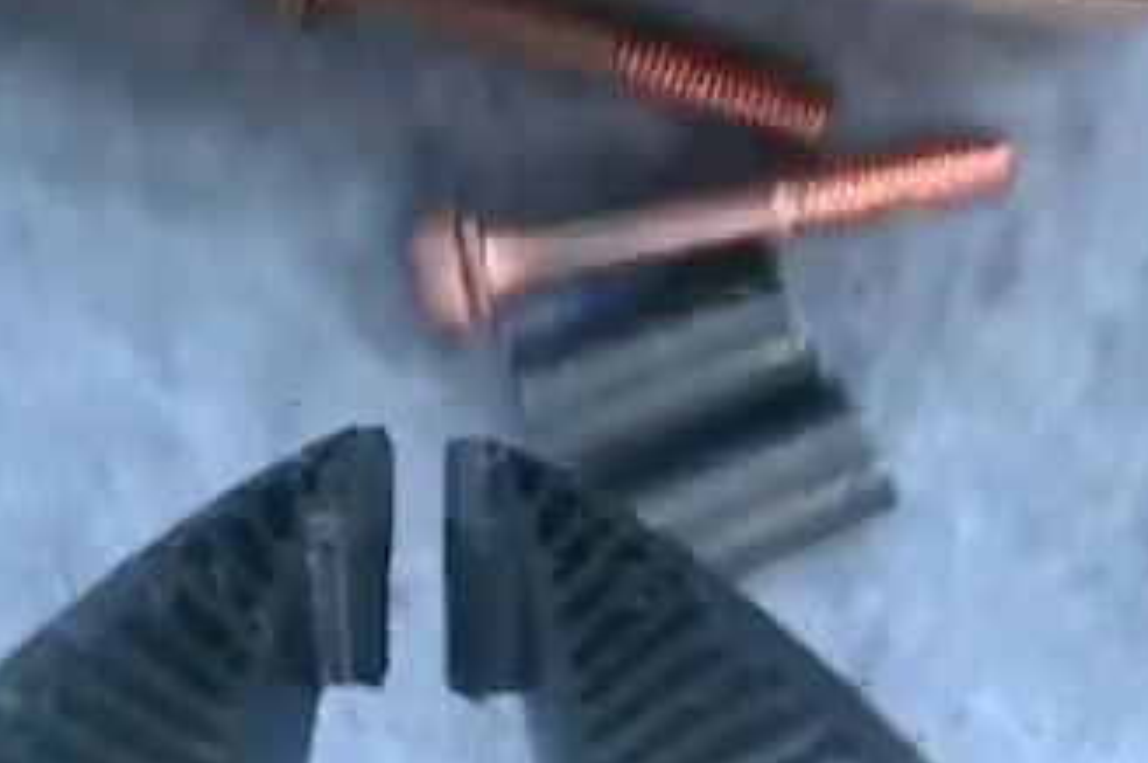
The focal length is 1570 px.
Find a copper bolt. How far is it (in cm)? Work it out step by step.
Pixel: (477, 267)
Edge pixels: (419, 282), (989, 140)
Span in the image = √((989 − 419)² + (282 − 140)²) = 587 px
Real span ≈ 7.4 cm
Distance from the camera = focal length × real span / span in the image = 1570 × 7.4 / 587 = 19.8 cm
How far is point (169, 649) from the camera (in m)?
0.10
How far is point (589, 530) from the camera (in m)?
0.12
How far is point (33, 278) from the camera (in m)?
0.22
